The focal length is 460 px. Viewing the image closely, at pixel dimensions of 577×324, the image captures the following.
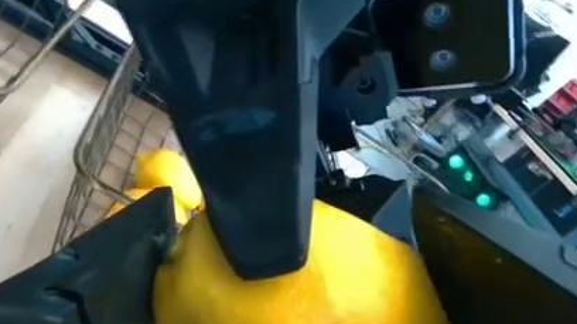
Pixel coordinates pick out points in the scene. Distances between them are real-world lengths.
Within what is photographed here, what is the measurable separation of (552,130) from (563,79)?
491 millimetres

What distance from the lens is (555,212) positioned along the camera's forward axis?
3.405 meters

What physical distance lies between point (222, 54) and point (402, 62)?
0.292ft

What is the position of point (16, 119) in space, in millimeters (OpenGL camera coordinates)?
(-244, 38, -389)

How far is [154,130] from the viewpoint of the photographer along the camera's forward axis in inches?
20.36

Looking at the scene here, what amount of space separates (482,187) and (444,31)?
3817 mm

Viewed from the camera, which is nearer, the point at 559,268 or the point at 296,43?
the point at 559,268

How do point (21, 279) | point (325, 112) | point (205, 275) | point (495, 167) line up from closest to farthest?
point (21, 279) < point (205, 275) < point (325, 112) < point (495, 167)

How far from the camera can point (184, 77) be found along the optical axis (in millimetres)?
104

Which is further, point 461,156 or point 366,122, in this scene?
point 461,156

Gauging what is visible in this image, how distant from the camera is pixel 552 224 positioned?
3.391 m

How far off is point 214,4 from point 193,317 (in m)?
0.069

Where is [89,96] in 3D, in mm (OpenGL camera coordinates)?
(-217, 71, -481)

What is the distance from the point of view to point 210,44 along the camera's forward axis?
10.8 centimetres

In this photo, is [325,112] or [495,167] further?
[495,167]

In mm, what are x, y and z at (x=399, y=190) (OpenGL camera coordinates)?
(40, -10, -175)

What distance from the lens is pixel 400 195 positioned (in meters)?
0.175

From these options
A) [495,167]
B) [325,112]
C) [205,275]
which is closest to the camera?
[205,275]

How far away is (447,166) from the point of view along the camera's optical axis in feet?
12.814

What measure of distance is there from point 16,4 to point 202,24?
0.474 m

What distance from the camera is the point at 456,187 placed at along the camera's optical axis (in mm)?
3830

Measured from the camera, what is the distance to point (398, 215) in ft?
0.569

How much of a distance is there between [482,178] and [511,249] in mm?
3918
